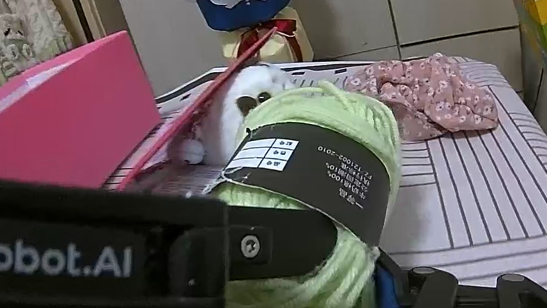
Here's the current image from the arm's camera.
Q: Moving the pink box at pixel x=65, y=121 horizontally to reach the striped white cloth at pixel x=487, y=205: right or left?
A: Right.
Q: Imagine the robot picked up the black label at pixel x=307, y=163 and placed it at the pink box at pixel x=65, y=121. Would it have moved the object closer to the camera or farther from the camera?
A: Farther.
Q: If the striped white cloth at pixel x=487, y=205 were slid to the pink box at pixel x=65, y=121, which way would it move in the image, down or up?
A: Up.
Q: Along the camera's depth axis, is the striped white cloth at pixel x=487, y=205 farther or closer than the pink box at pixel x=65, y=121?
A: Closer.
